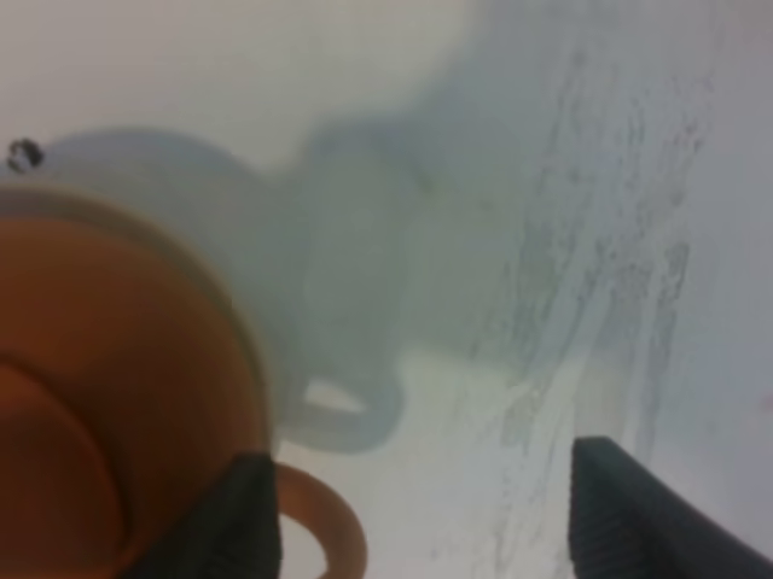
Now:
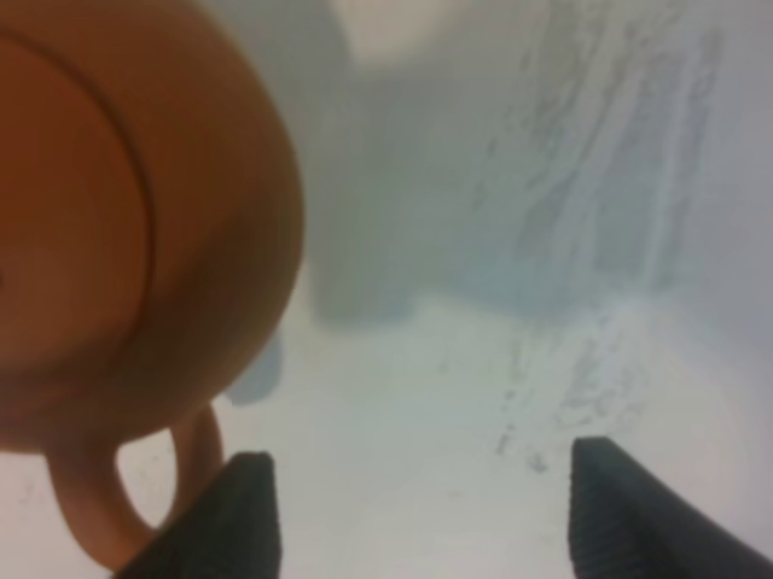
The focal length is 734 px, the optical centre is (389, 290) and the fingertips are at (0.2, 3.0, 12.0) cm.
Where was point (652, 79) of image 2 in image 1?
[623, 287]
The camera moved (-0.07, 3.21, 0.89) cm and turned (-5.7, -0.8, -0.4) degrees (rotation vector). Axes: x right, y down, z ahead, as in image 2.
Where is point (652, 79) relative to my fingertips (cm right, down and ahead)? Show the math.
In image 1: (623, 287)
Lens distortion: small
Corrected for the turn = (623, 287) rotated by (5.7, 0.8, 0.4) degrees = (636, 215)
Disparity in y = 215 − 79 = 136 px
Pixels from centre = 215 − 290 = -75 px
Depth = (focal length × move down − pixels from centre × move ahead) / disparity = (734 × 3.21 − (-75) × 0.89) / 136 = (2356.14 − (-66.75)) / 136 = 2422.89 / 136 = 17.8 cm
Right of the camera = (x − centre x) × depth / focal length = (652 − 389) × 17.8 / 734 = 6.4 cm
Down from the camera = (y − centre y) × depth / focal length = (79 − 290) × 17.8 / 734 = -5.1 cm
Offset = (right, down, depth) − fingertips = (6.4, -5.1, 17.8) − (0.2, 3.0, 12.0) = (6.2, -8.1, 5.8) cm
Between the fingers? no
